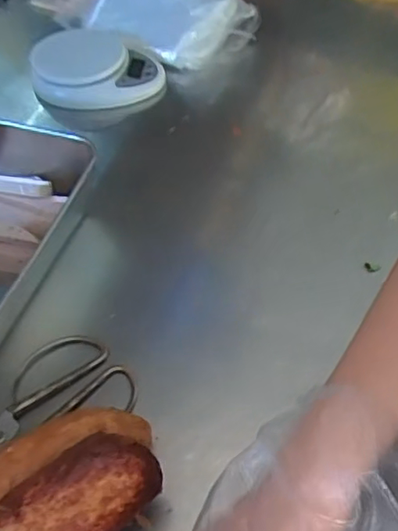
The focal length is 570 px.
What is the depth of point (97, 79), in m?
0.68
